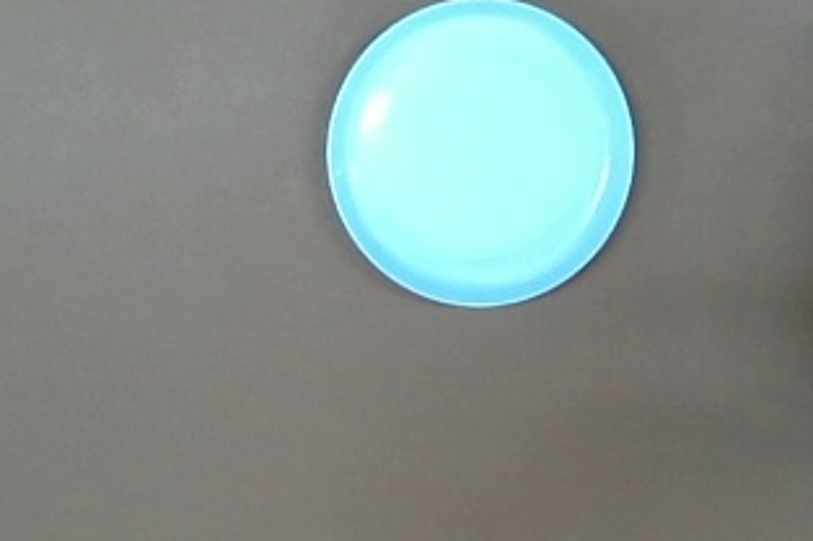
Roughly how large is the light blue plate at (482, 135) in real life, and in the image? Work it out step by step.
Real size ≈ 18.6 cm
Edges: (372, 260), (590, 42)
Size in the image = √((590 − 372)² + (260 − 42)²) = 308 px
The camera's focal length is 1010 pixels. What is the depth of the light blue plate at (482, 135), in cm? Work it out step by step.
Depth = focal length × real size / size in the image = 1010 × 18.6 / 308 = 61.0 cm
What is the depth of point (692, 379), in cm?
64.4
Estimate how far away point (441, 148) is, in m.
0.616
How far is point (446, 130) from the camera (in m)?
0.614
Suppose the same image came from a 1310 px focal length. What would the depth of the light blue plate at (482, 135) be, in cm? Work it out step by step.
Depth = focal length × real size / size in the image = 1310 × 18.6 / 308 = 79.1 cm
